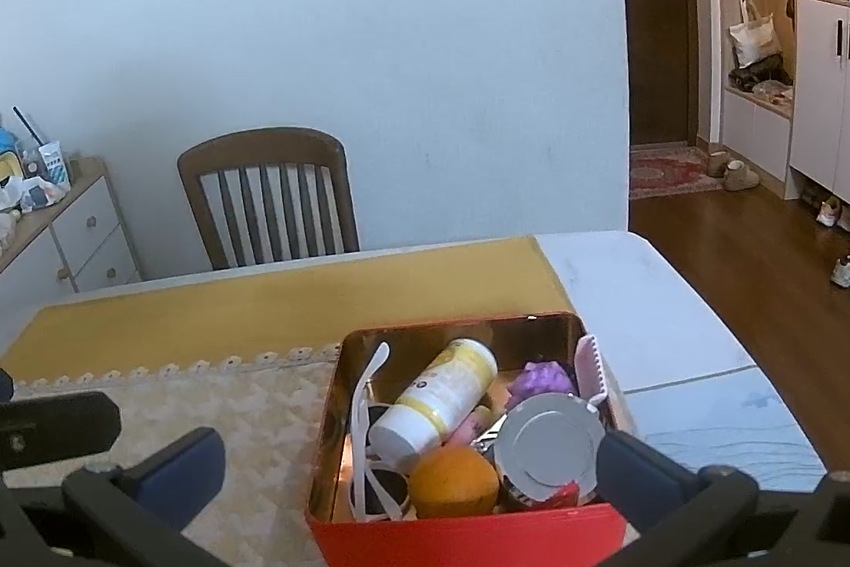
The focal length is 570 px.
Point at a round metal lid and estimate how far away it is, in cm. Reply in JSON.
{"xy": [549, 442], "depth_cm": 33.4}
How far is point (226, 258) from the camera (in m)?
1.385
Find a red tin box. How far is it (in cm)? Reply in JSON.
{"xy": [465, 546], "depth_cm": 28.8}
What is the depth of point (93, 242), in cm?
116.5
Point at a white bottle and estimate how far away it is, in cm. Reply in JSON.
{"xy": [434, 404], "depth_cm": 37.6}
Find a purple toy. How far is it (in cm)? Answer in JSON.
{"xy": [546, 381], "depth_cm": 37.5}
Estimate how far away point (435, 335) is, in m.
0.436
